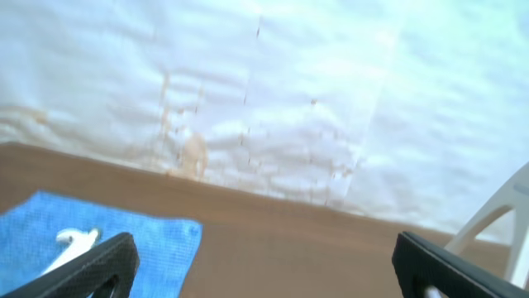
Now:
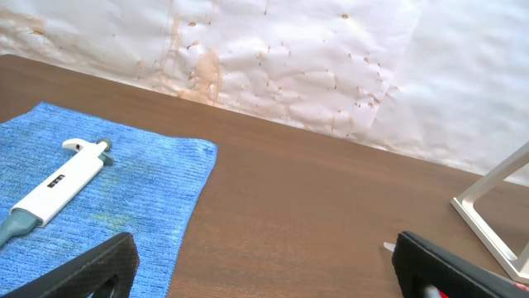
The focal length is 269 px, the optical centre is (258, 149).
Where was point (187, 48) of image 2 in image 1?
[175, 132]
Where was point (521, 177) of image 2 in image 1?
[490, 234]
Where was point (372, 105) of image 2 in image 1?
[345, 175]
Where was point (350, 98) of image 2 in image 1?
[325, 170]
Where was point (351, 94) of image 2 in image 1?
[326, 166]
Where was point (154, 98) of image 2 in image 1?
[144, 177]
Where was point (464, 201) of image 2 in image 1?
hidden
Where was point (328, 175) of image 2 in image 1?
[308, 248]
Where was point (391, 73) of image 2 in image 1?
[358, 147]
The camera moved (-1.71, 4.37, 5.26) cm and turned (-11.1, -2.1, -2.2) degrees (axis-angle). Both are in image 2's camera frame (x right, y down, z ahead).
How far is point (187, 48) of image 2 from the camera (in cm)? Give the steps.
Match in image 1: (175, 132)
Lens distortion: small
Without the rotation = (175, 132) rotated by (11.1, 2.1, 2.2) degrees = (185, 76)
Shift in y = 76 - 48 = 28 px
Pixels from centre = 76 - 149 = -73 px
Depth = (focal length × move down - pixels from centre × move ahead) / shift = (269 × 4.37 - (-73) × 5.26) / 28 = (1175.53 - (-383.98)) / 28 = 1559.51 / 28 = 55.7 cm
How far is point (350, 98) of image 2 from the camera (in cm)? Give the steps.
Match in image 1: (325, 170)
Lens distortion: small
Without the rotation = (325, 170) rotated by (11.1, 2.1, 2.2) degrees = (336, 120)
Shift in y = 120 - 98 = 22 px
Pixels from centre = 120 - 149 = -29 px
Depth = (focal length × move down - pixels from centre × move ahead) / shift = (269 × 4.37 - (-29) × 5.26) / 22 = (1175.53 - (-152.54)) / 22 = 1328.07 / 22 = 60.4 cm
